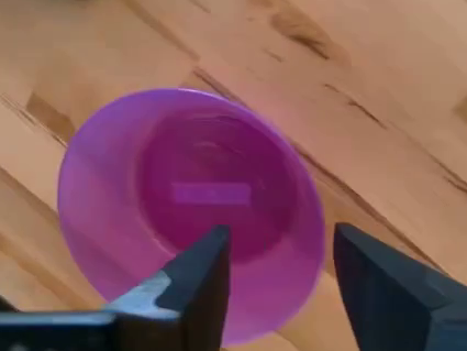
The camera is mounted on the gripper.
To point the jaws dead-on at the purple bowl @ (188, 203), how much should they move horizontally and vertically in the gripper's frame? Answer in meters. 0.043 m to the left / 0.021 m down
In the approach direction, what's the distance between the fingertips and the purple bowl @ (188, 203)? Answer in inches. 2.8 in
